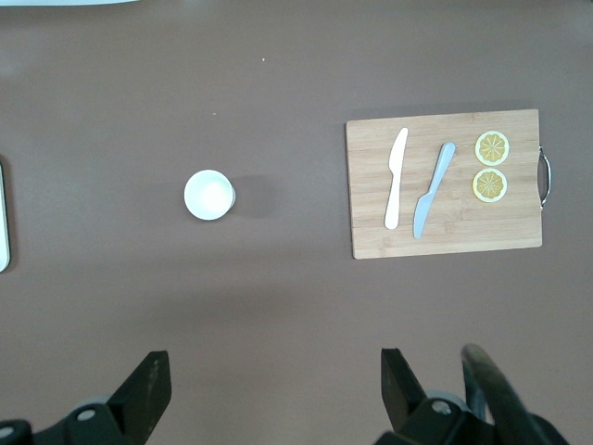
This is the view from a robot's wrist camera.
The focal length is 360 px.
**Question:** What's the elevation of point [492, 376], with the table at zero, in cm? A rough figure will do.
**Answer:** About 53cm.

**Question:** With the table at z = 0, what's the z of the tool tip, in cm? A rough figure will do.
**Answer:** About 48cm.

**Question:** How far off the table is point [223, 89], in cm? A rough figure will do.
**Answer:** About 0cm.

